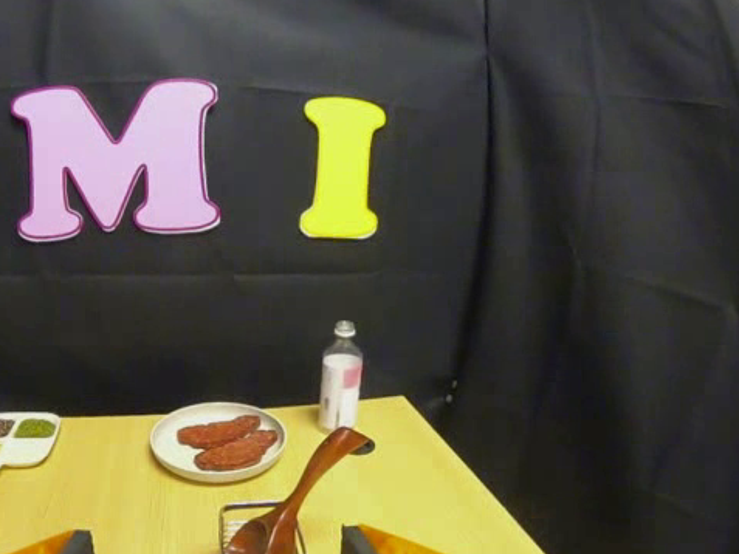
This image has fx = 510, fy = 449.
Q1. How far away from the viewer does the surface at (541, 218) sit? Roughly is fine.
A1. About 0.99 m.

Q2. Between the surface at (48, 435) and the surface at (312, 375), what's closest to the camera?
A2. The surface at (48, 435).

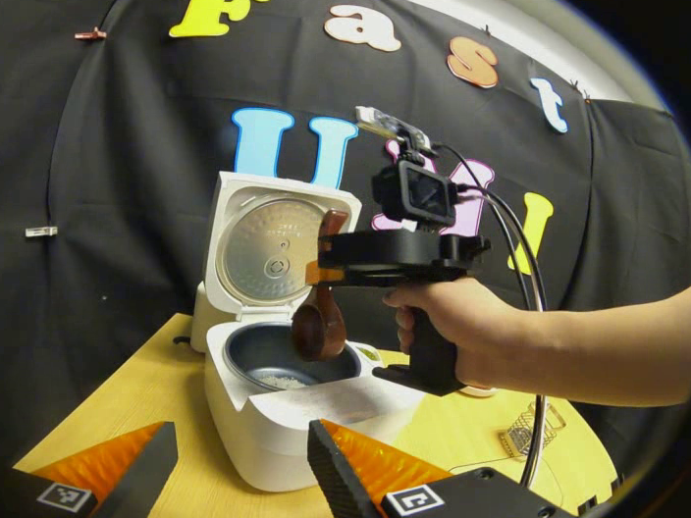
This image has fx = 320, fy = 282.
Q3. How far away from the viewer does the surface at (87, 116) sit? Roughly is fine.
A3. About 0.56 m.

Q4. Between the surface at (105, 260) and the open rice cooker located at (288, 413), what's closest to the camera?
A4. The open rice cooker located at (288, 413).

